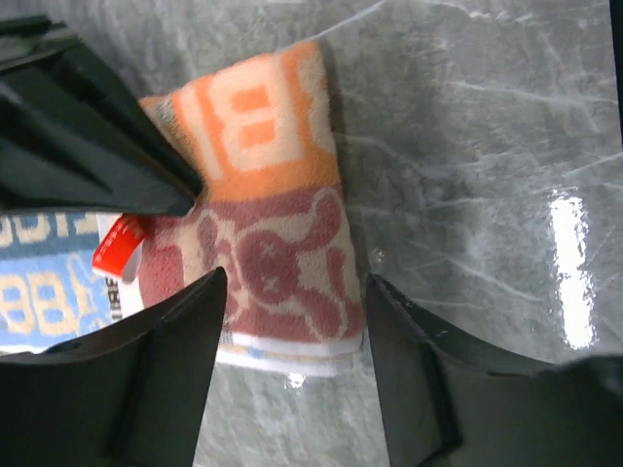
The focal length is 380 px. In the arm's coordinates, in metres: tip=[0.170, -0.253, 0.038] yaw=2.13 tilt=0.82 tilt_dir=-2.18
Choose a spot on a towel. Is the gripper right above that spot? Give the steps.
Towel: at (249, 122)
Where the gripper would land: (301, 277)
Gap right in the picture ≈ -0.024 m
Gap up in the picture ≈ 0.062 m
Picture right, in the arm's axes = (cos(yaw), sin(yaw)) = (cos(2.13), sin(2.13)) = (-0.531, 0.848)
Picture up, in the arm's axes = (-sin(yaw), cos(yaw)) = (-0.848, -0.531)
Move = gap right × picture right + gap up × picture up = -0.024 × (-0.531, 0.848) + 0.062 × (-0.848, -0.531) = (-0.040, -0.053) m
New position = tip + move = (0.170, -0.253) + (-0.040, -0.053) = (0.130, -0.306) m
Distance to move = √((-0.040)² + (-0.053)²) = 0.066 m
Lined up (within 0.02 m)? 0.066 ≥ 0.02, so no
